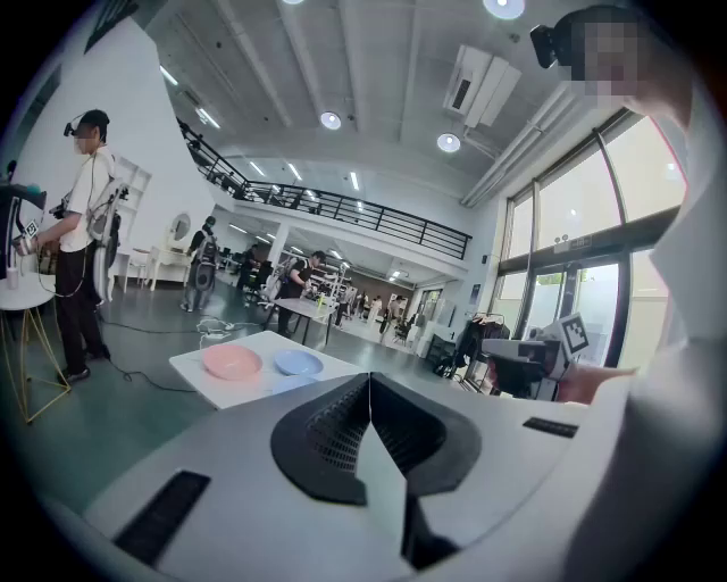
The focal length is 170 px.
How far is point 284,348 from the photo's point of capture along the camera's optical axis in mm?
923

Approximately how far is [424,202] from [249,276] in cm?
578.3

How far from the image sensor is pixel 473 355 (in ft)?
8.714

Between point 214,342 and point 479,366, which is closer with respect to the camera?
point 214,342

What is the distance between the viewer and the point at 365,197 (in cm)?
498.9

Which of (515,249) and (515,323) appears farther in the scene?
(515,249)

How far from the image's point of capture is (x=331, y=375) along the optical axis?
32.31 inches

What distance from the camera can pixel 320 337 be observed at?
11.921ft

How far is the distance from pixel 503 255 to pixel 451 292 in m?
1.919

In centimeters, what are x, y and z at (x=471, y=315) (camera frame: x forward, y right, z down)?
(345.9, 237.5, 56.9)

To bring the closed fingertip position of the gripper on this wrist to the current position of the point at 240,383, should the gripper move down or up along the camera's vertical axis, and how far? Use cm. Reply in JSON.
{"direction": "down", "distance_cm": 29.1}

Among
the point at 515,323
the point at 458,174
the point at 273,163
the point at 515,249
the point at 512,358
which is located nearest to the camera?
the point at 512,358

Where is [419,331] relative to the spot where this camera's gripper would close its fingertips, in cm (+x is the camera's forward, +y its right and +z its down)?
(496.0, 166.0, 122.1)

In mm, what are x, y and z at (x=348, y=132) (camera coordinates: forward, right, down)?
(4480, -567, -5199)

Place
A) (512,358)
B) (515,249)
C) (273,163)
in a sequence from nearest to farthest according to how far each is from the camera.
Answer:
(512,358), (515,249), (273,163)

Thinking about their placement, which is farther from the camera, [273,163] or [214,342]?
[273,163]

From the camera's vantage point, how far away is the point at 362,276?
6.118 metres

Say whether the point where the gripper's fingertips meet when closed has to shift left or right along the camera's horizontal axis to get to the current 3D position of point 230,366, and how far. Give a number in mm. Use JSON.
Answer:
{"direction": "left", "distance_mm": 558}

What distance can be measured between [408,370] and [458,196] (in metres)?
5.011

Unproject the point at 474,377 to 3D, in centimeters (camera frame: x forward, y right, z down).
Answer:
(314.7, 237.3, 192.3)

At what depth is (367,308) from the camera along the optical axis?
234.13 inches

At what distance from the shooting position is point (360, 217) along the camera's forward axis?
4.792 meters

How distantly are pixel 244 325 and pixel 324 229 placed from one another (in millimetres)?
3244

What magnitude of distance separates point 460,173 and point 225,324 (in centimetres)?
684.1

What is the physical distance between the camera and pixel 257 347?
807 millimetres

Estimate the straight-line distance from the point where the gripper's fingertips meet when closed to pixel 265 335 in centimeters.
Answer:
111.1

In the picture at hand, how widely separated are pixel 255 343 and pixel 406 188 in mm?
5629
